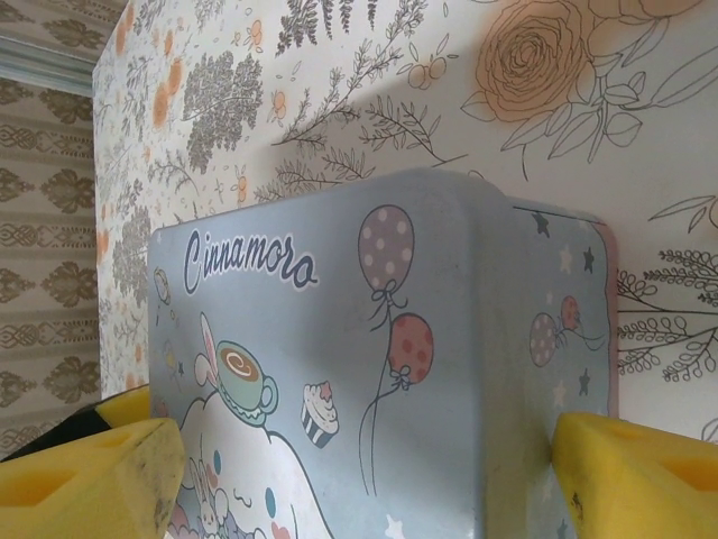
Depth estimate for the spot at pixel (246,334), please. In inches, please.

4.9 in.

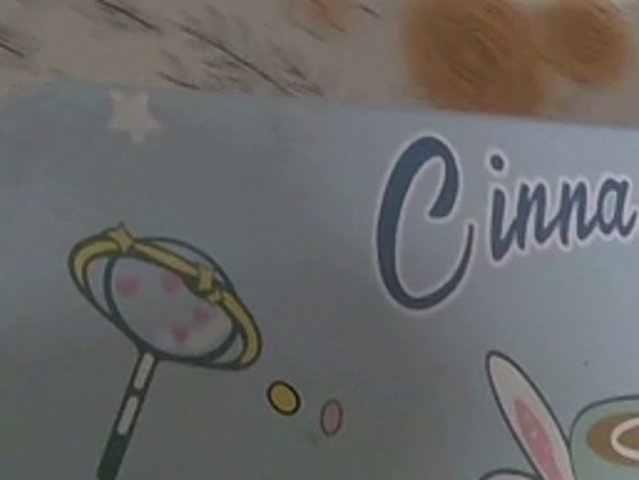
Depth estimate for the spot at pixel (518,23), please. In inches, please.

9.8 in.

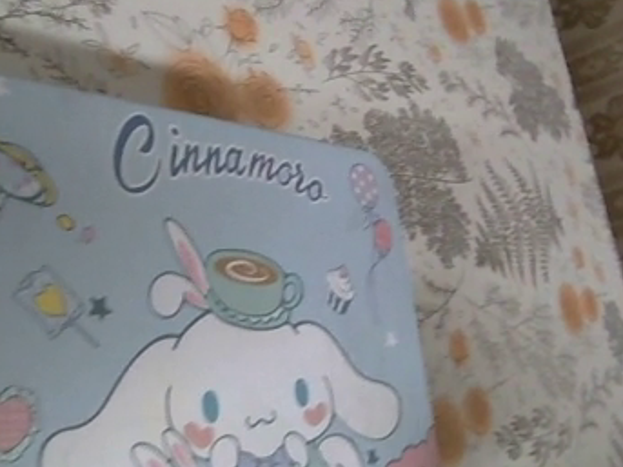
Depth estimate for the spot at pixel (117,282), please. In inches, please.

6.7 in.

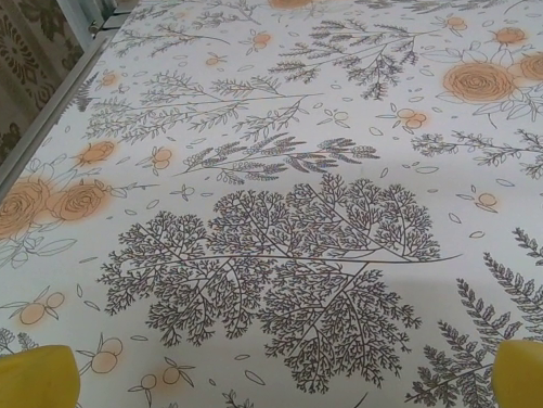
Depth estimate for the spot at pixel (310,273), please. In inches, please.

7.3 in.

